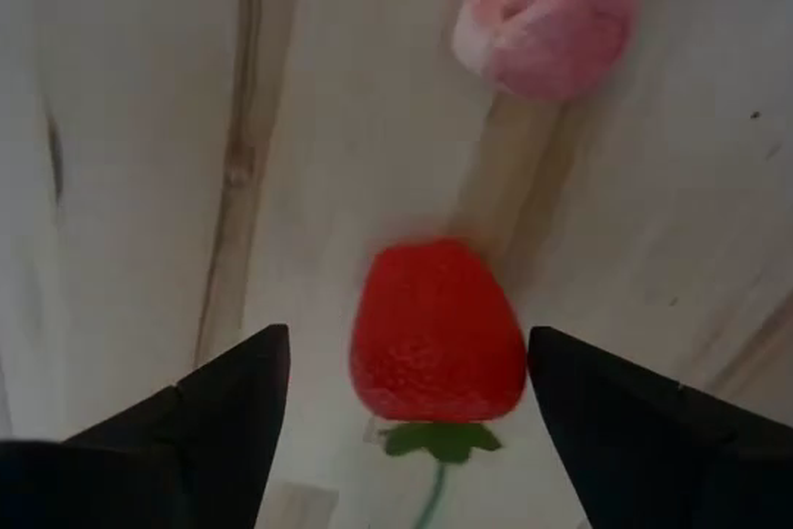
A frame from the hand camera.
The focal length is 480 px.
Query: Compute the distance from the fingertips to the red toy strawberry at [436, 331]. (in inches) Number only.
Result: 0.5
